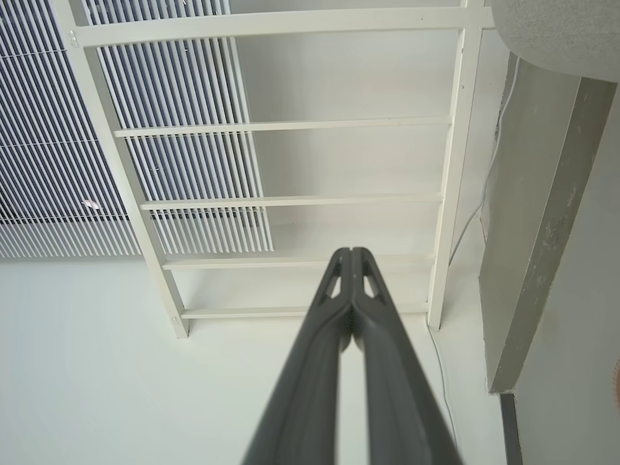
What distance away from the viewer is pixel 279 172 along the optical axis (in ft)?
3.513

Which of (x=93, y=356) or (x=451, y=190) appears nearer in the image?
(x=451, y=190)

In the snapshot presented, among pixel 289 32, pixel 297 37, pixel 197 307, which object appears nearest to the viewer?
pixel 289 32

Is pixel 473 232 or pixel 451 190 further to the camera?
pixel 473 232

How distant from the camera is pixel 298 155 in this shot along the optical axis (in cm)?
103.7

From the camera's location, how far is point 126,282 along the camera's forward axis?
1180 mm

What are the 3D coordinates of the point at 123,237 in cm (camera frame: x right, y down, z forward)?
(-64.6, 1.7, 116.5)

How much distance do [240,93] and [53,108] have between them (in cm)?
56.9

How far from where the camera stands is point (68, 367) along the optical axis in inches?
43.72

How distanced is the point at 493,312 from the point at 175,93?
41.76 inches

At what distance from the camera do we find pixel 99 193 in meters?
1.075

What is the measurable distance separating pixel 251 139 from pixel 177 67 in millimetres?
233

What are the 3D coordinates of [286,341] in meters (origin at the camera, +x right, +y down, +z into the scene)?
(-0.073, 0.357, 1.048)

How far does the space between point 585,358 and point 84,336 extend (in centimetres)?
145.8

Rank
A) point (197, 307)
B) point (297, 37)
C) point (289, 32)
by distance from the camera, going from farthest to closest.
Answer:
point (197, 307)
point (297, 37)
point (289, 32)

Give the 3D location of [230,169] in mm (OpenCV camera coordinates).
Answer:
(-207, -167, 862)

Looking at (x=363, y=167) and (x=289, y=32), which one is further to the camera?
(x=363, y=167)

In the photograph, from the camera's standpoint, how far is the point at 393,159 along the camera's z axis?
100.5 cm

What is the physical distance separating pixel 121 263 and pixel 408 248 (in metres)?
1.029

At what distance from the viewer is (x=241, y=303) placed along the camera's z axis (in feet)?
3.586

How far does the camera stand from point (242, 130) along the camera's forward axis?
77.9cm

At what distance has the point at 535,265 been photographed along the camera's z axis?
2.271 feet

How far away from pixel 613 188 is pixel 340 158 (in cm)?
70.3
